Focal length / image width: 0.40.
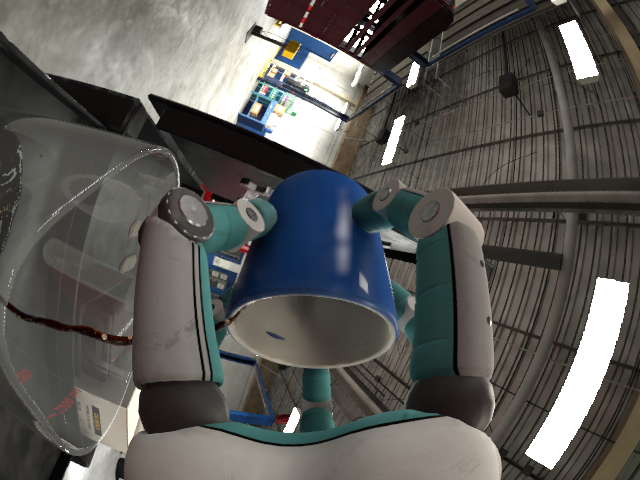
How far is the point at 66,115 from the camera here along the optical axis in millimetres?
113

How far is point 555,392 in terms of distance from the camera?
158.3cm

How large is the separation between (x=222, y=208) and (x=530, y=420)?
368.7 cm

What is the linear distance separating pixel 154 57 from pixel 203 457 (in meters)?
2.319

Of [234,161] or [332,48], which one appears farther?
[332,48]

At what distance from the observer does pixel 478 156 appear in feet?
13.137

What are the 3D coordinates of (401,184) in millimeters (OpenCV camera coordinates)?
(32, -22, 94)

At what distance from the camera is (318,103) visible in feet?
25.663

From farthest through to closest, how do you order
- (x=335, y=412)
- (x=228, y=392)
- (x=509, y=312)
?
(x=228, y=392) → (x=335, y=412) → (x=509, y=312)

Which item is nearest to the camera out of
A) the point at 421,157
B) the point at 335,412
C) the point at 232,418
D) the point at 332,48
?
the point at 232,418

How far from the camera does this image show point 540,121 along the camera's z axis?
9.056 ft

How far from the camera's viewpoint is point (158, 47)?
126.8cm

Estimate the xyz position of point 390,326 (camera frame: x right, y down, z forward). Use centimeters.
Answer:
(2.9, 3.6, 9.8)

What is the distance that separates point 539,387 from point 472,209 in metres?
2.469

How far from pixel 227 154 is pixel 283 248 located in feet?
0.517

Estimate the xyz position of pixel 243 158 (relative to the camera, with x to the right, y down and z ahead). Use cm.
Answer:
(-7.1, -7.6, 21.9)

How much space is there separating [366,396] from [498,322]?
7.122 feet

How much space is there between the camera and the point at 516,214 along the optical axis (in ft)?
9.749

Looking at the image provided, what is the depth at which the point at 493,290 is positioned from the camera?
9.905 feet

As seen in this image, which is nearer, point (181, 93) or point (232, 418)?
point (181, 93)

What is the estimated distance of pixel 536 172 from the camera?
9.104 ft

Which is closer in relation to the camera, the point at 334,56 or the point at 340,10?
the point at 340,10

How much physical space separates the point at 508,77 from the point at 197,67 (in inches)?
174.11
